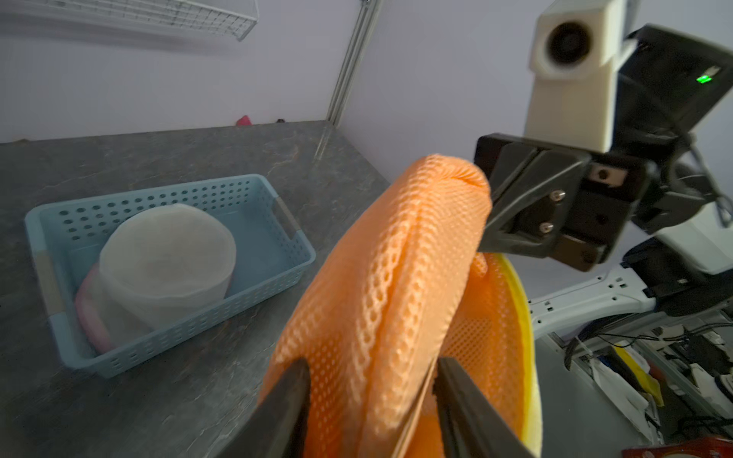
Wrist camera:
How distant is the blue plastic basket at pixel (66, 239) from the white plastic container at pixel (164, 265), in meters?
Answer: 0.12 meters.
